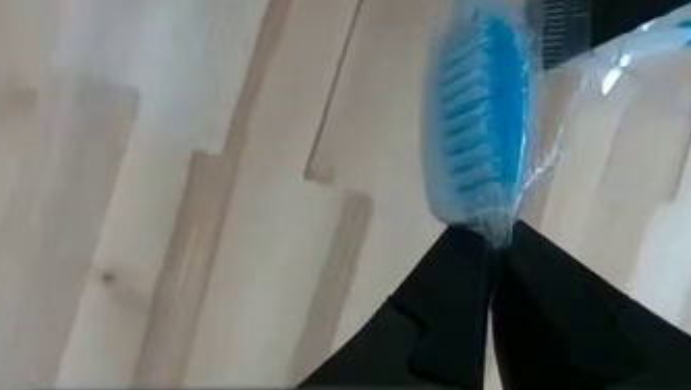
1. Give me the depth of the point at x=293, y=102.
35.8 centimetres
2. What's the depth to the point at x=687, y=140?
40.6 centimetres
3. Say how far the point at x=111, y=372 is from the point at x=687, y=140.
35.9 centimetres
